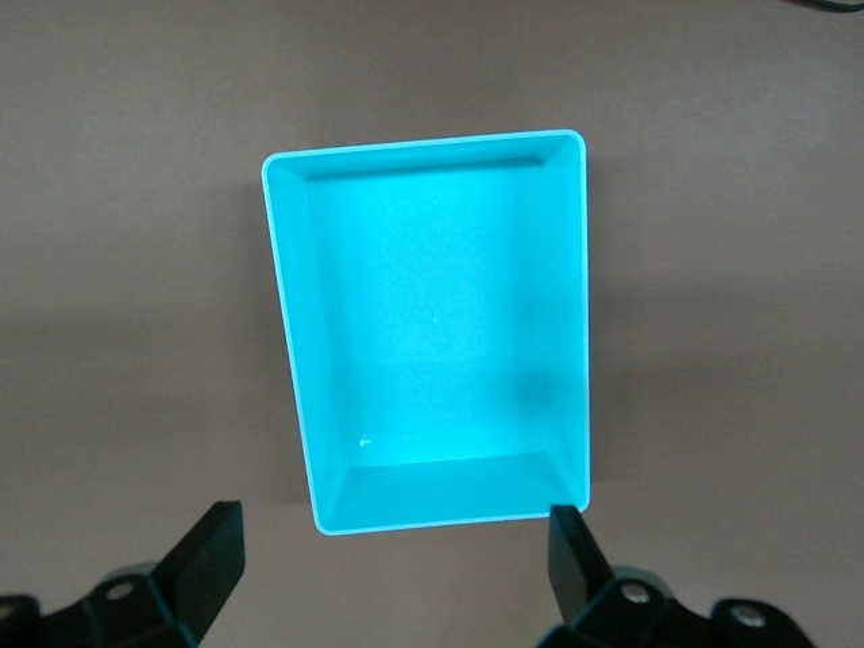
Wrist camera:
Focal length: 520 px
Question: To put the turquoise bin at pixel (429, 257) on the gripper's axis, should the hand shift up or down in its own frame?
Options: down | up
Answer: up

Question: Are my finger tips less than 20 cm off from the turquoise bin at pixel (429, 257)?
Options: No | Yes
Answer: No

